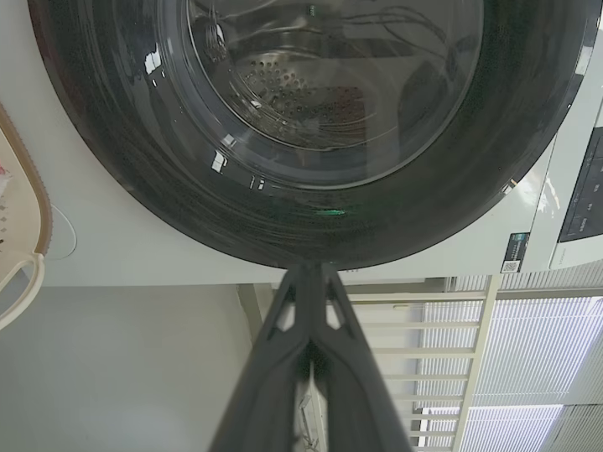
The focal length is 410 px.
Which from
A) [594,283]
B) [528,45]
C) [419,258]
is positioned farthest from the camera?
[594,283]

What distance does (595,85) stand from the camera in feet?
1.230

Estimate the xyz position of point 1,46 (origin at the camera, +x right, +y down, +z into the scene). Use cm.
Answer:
(-29.6, -17.7, 39.9)

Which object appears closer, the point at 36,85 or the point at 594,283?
the point at 36,85

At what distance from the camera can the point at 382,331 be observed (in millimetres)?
1788

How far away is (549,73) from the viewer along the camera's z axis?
0.333 meters

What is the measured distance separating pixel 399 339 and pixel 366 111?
5.111 feet

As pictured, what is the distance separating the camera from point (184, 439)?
1.120 m

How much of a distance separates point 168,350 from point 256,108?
2.641ft

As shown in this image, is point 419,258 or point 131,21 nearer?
point 131,21

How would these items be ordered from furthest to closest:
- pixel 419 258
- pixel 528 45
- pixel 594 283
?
pixel 594 283, pixel 419 258, pixel 528 45

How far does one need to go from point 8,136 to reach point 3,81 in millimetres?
57

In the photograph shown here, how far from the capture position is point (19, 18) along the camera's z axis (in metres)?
0.384

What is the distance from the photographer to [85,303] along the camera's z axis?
29.17 inches

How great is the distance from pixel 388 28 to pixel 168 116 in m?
0.237

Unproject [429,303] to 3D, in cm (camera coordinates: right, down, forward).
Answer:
(54.5, 32.7, 172.0)

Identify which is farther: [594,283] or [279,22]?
[594,283]

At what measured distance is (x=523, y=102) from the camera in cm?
35.8

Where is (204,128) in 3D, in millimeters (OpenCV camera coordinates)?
(-102, -103, 434)

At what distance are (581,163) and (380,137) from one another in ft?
0.733

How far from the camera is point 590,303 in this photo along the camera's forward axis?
172.8cm

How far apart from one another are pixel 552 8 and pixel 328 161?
0.254 meters

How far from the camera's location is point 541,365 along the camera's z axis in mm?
1982
